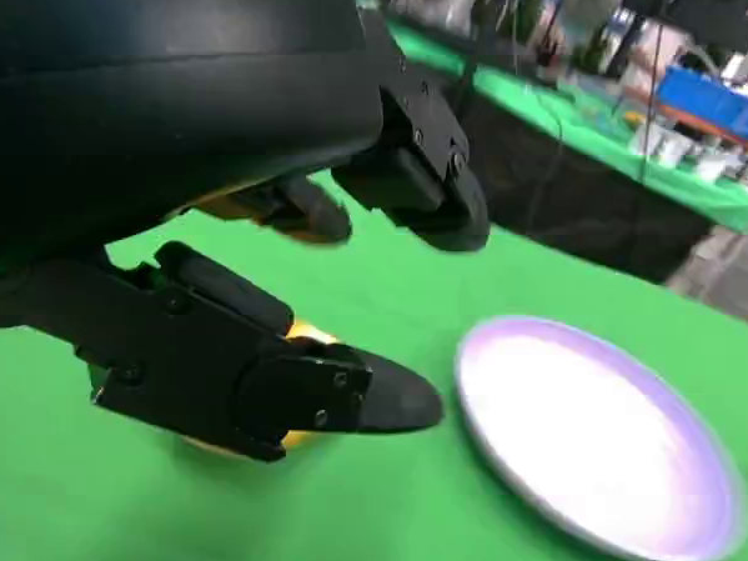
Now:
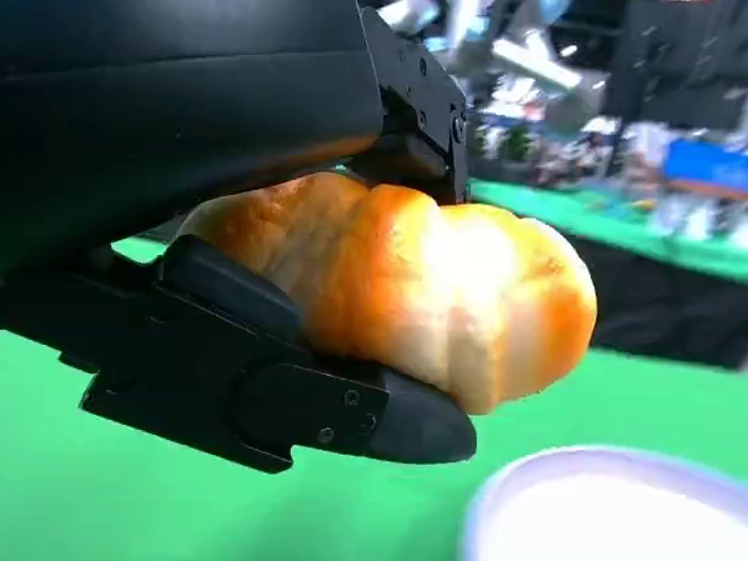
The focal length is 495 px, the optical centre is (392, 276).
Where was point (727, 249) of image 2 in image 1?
[690, 179]
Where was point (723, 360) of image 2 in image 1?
[655, 272]
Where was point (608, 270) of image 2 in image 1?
[585, 179]
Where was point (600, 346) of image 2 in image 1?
[560, 244]
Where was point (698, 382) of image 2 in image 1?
[627, 289]
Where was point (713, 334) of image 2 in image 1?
[656, 249]
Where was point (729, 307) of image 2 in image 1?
[676, 230]
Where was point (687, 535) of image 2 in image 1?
[587, 382]
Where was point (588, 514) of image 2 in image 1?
[530, 362]
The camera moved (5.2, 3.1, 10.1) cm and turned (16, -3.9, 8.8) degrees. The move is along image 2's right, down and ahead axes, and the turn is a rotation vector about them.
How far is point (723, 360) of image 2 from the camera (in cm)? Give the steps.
In image 1: (655, 272)
Lens distortion: small
With the camera's turn undone = (655, 272) rotated by (-16, 3.9, -8.8) degrees = (715, 369)
Shift in y = 369 − 360 = 9 px, too small to triangulate
Depth ≈ 90.8 cm
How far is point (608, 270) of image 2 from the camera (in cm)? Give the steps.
In image 1: (585, 179)
Lens distortion: small
With the camera's turn undone = (585, 179) rotated by (-16, 3.9, -8.8) degrees = (613, 286)
Shift in y = 286 − 270 = 16 px
Pixels from centre = 286 − 276 = 10 px
Depth = (focal length × move down − pixels from centre × move ahead) / shift = (495 × 3.1 − 10 × 10.1) / 16 = (1534.5 − 101) / 16 = 1433.5 / 16 = 89.6 cm
